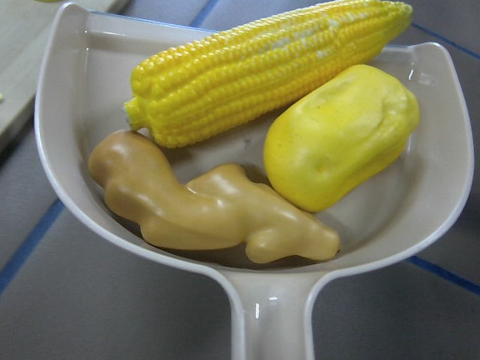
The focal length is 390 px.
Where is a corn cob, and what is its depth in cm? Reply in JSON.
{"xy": [203, 87], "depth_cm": 19.5}
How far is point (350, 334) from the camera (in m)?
0.312
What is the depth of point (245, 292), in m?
0.152
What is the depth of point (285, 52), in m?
0.202
